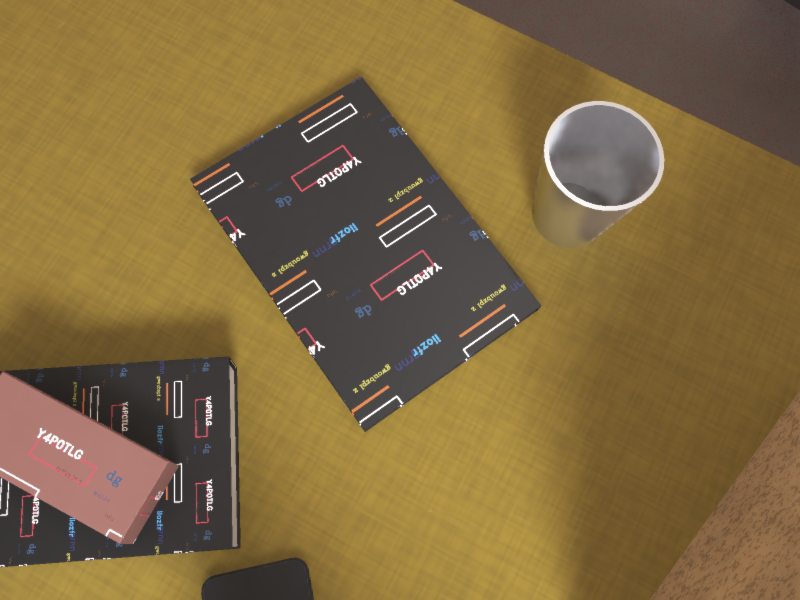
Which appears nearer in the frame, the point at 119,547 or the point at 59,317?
the point at 119,547

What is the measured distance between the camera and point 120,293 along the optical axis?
579 millimetres

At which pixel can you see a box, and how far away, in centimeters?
(78,462), 48.0 centimeters

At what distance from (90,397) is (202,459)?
83mm

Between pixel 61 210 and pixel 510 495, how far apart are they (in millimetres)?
376

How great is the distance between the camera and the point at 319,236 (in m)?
0.584

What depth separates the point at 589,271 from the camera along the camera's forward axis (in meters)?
0.599

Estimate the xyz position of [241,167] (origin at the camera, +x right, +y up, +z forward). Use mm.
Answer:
(-115, 96, 597)

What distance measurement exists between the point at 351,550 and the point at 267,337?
15.5cm

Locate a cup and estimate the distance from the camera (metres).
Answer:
(594, 171), 0.593 metres

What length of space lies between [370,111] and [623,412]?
285 mm

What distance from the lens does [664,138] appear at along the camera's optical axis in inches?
24.93

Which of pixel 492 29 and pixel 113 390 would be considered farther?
pixel 492 29

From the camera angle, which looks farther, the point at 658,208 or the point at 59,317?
the point at 658,208

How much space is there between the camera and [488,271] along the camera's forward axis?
582 mm

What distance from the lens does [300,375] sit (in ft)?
1.861

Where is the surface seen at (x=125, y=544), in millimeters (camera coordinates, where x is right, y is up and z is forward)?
(-166, -148, 497)

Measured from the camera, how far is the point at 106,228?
592 mm

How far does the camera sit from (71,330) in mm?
569
